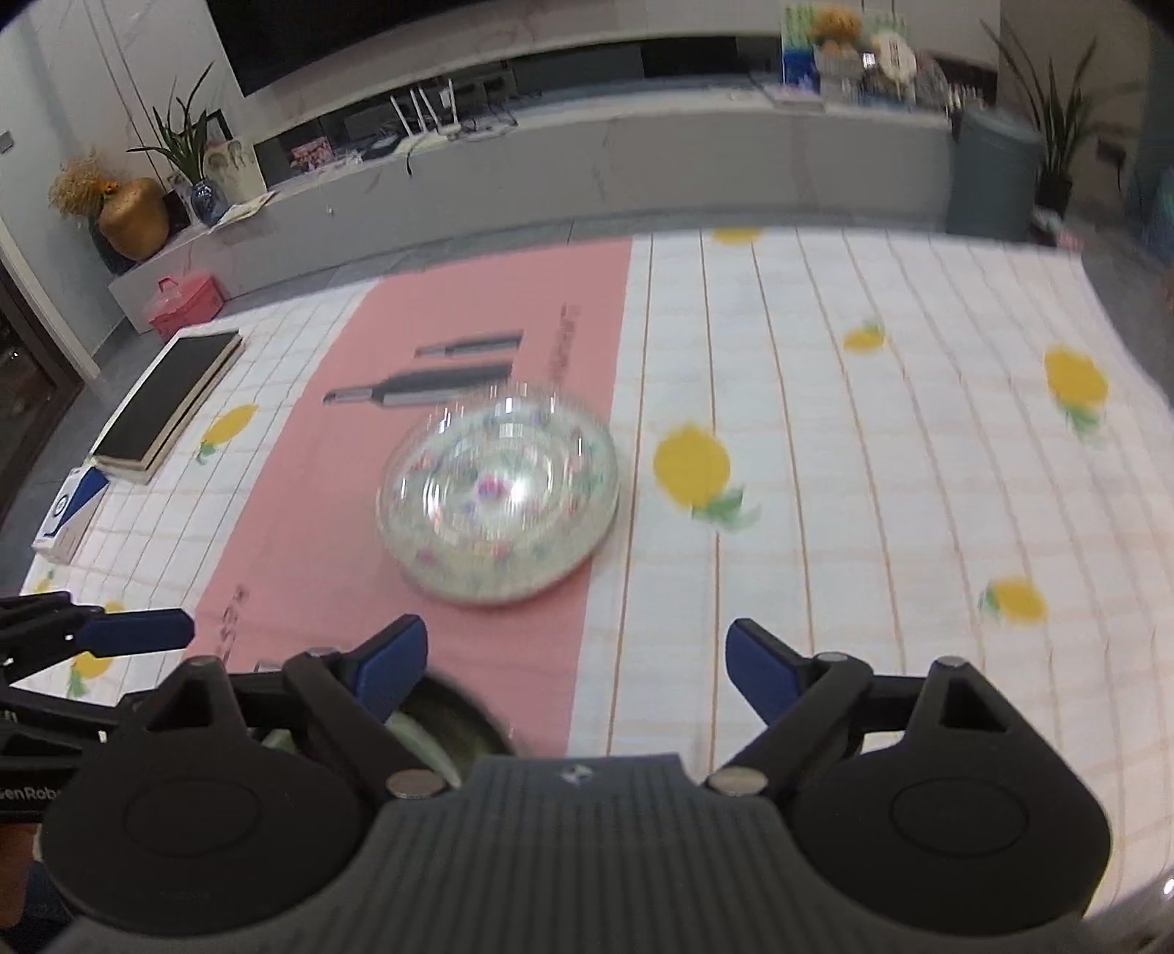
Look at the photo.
### The flowered white plate width, in cm?
The physical width of the flowered white plate comes out to 15.2 centimeters.

### whats closer to the camera the lemon-print checked cloth located at (939, 435) or the black book located at (165, 398)
Between the lemon-print checked cloth located at (939, 435) and the black book located at (165, 398), the one more in the foreground is the lemon-print checked cloth.

### distance from camera to the flowered white plate, in cm?
In this image, the depth of the flowered white plate is roughly 34.1 centimeters.

